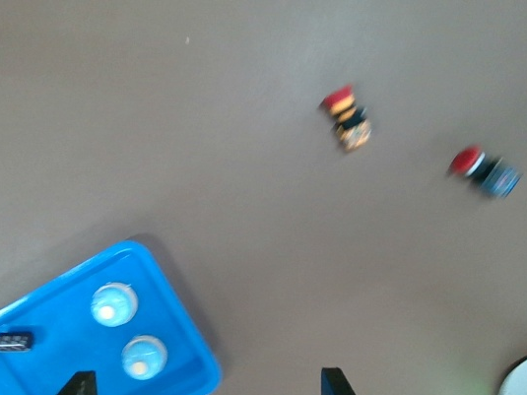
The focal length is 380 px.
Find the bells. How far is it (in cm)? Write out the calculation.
Location: (112, 304)
Opposite edges: (92, 304), (137, 304)
Size in the image = 137 - 92 = 45 px
True size ~ 6.3 cm
Depth = focal length * true size / size in the image = 380 * 6.3 / 45 = 53.2 cm
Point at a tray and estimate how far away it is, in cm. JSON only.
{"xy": [65, 340], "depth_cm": 59.2}
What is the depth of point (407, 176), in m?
0.540
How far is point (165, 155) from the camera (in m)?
0.543
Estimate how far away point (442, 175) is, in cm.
53.8
